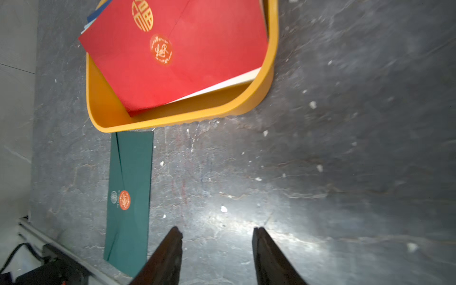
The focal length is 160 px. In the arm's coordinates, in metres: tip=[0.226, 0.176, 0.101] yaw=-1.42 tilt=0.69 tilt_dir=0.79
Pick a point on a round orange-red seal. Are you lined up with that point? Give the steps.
Round orange-red seal: pixel (124, 197)
Where the gripper would land if lowered vertically: (257, 198)
Error right in the image ≈ -0.227 m
Error up in the image ≈ -0.025 m
Image right, in the arm's axes = (cos(yaw), sin(yaw)) = (cos(-1.42), sin(-1.42)) = (0.150, -0.989)
Image up, in the arm's axes = (-sin(yaw), cos(yaw)) = (0.989, 0.150)
Move = error right × image right + error up × image up = -0.227 × (0.150, -0.989) + (-0.025) × (0.989, 0.150) = (-0.059, 0.221) m
New position = tip + move = (0.226, 0.176) + (-0.059, 0.221) = (0.167, 0.397) m
Distance to move = √((-0.059)² + 0.221²) = 0.229 m
Lined up (within 0.02 m)? 0.229 ≥ 0.02, so no
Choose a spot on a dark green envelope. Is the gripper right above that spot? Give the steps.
Dark green envelope: pixel (132, 144)
Where the gripper would land if lowered vertically: (257, 198)
Error right in the image ≈ -0.209 m
Error up in the image ≈ 0.059 m
Image right, in the arm's axes = (cos(yaw), sin(yaw)) = (cos(-1.42), sin(-1.42)) = (0.150, -0.989)
Image up, in the arm's axes = (-sin(yaw), cos(yaw)) = (0.989, 0.150)
Move = error right × image right + error up × image up = -0.209 × (0.150, -0.989) + 0.059 × (0.989, 0.150) = (0.027, 0.216) m
New position = tip + move = (0.226, 0.176) + (0.027, 0.216) = (0.253, 0.392) m
Distance to move = √(0.027² + 0.216²) = 0.218 m
Lined up (within 0.02 m)? 0.218 ≥ 0.02, so no
